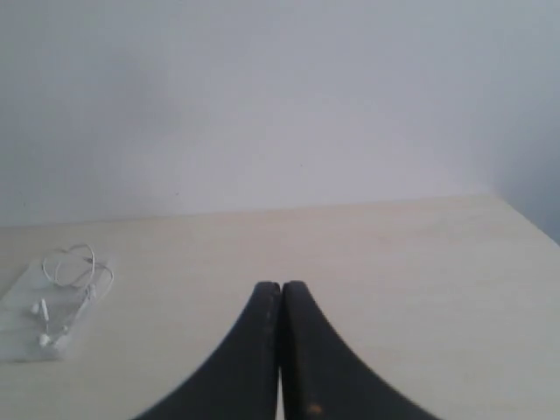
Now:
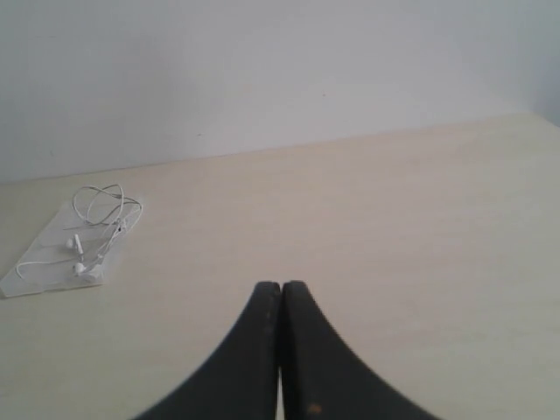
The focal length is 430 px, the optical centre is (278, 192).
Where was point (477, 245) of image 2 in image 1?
[437, 340]
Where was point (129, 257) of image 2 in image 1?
[95, 329]
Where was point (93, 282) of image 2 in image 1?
[56, 356]
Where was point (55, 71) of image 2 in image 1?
[37, 126]
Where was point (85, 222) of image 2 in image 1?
[53, 284]
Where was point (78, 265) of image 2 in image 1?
[42, 337]
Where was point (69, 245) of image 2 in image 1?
[35, 310]
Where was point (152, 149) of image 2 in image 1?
[128, 205]
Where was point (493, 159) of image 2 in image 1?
[455, 245]
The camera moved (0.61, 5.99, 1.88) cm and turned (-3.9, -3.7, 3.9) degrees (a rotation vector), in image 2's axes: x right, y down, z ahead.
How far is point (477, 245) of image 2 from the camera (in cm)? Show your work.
Match in image 1: (437, 340)
Lens distortion: small
Corrected for the turn = (437, 340) rotated by (3.9, 3.7, -3.9) degrees = (475, 299)
Parallax in y = 299 - 245 = 54 px
Pixels from centre = 299 - 192 = 107 px
Depth = (focal length · move down - pixels from centre · move ahead) / parallax = (430 · 5.99 - 107 · 1.88) / 54 = (2575.7 - 201.16) / 54 = 2374.54 / 54 = 44.0 cm
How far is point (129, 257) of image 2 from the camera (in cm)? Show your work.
Match in image 1: (95, 329)
Lens distortion: small
Corrected for the turn = (95, 329) rotated by (3.9, 3.7, -3.9) degrees = (138, 305)
Parallax in y = 305 - 257 = 48 px
Pixels from centre = 305 - 192 = 113 px
Depth = (focal length · move down - pixels from centre · move ahead) / parallax = (430 · 5.99 - 113 · 1.88) / 48 = (2575.7 - 212.44) / 48 = 2363.26 / 48 = 49.2 cm
